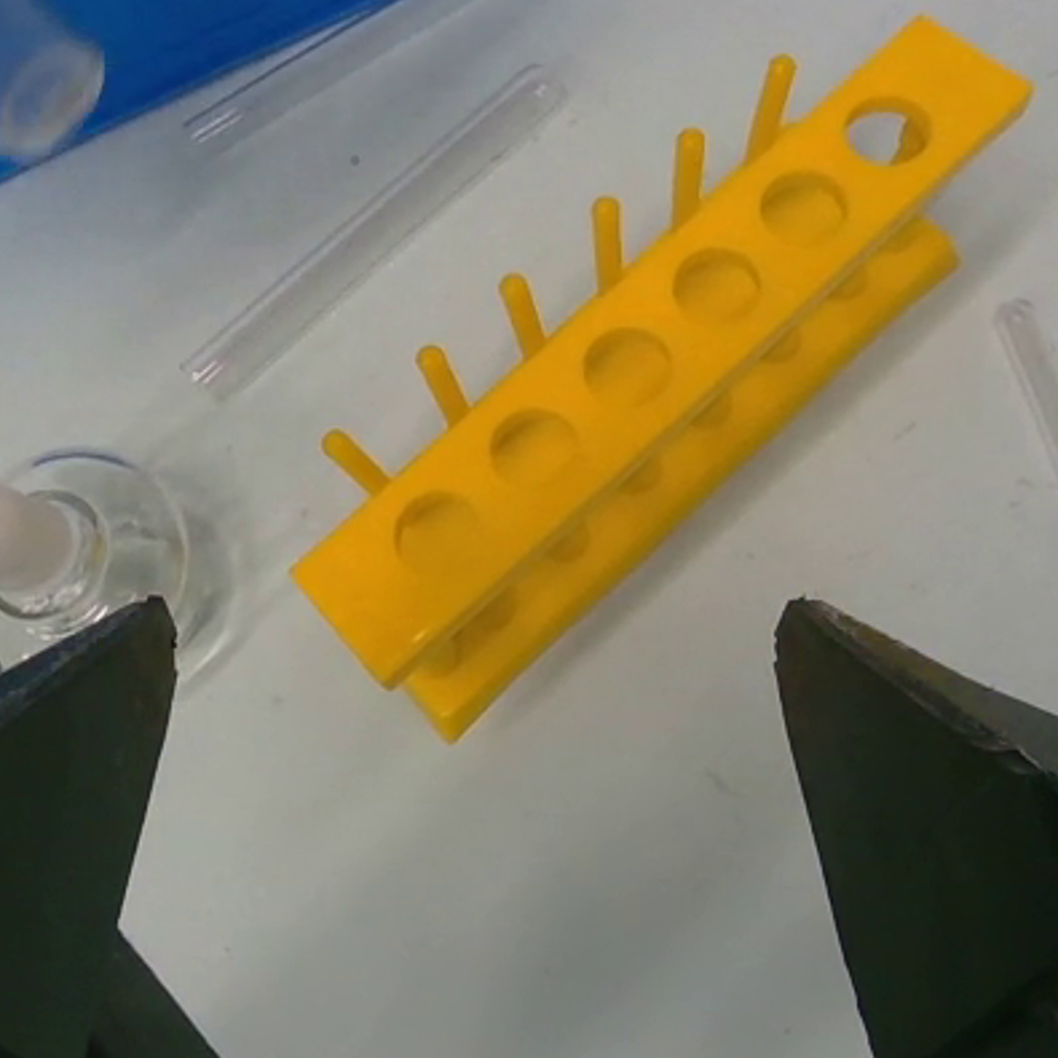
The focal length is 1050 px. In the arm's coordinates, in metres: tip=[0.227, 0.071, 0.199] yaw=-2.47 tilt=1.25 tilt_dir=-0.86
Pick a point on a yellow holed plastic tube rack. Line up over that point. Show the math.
Yellow holed plastic tube rack: at (472, 553)
Spot straight below the gripper: (561, 773)
Offset right in the image ≈ -0.014 m
Offset up in the image ≈ 0.043 m
Image right, in the arm's axes = (cos(yaw), sin(yaw)) = (cos(-2.47), sin(-2.47)) = (-0.783, -0.622)
Image up, in the arm's axes = (-sin(yaw), cos(yaw)) = (0.622, -0.783)
Move = offset right × image right + offset up × image up = -0.014 × (-0.783, -0.622) + 0.043 × (0.622, -0.783) = (0.038, -0.025) m
Target = tip + move = (0.227, 0.071) + (0.038, -0.025) = (0.265, 0.046) m
Distance to move = √(0.038² + (-0.025)²) = 0.045 m
Lined up to begin with (within 0.02 m)? 0.045 ≥ 0.02, so no
